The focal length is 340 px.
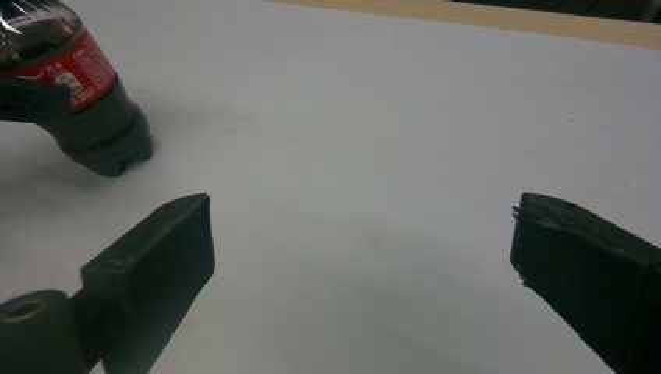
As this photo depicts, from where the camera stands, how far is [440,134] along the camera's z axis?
0.856 feet

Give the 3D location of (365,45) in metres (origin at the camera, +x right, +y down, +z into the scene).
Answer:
(0.036, -0.143, 0.345)

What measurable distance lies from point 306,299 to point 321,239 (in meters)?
0.04

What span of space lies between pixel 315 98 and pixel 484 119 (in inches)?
5.53

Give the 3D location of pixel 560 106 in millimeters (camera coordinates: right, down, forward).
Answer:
(183, -64, 268)

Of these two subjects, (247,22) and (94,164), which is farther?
(247,22)

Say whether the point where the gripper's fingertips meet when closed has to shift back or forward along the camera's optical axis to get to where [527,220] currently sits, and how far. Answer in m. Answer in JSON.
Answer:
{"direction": "back", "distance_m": 0.031}

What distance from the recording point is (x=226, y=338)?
184mm

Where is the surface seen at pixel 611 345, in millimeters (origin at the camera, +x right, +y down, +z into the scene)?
(55, 31, 66)

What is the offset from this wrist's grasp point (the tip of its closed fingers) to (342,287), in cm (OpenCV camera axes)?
(-0.2, 5.2, 8.3)

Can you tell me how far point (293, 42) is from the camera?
0.36 metres

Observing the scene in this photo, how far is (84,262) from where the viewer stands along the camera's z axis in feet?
0.72

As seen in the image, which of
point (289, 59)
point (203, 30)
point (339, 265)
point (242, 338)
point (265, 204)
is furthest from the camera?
point (203, 30)

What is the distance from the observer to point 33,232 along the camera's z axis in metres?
0.24

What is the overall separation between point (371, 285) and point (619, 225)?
0.15 meters

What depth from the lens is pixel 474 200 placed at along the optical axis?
0.22 meters

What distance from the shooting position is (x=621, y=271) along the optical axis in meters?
0.06

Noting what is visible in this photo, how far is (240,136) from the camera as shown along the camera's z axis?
28.0 cm

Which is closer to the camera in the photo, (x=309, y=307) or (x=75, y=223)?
(x=309, y=307)

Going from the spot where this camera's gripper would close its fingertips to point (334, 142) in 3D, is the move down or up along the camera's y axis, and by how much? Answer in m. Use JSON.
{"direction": "up", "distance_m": 0.041}

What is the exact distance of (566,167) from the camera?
0.763 ft

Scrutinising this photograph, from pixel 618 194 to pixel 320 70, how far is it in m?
0.25

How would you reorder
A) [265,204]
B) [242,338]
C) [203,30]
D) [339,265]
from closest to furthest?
[242,338], [339,265], [265,204], [203,30]

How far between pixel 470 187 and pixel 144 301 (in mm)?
211

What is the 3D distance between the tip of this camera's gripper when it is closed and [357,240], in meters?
0.10

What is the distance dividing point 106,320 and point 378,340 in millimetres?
145
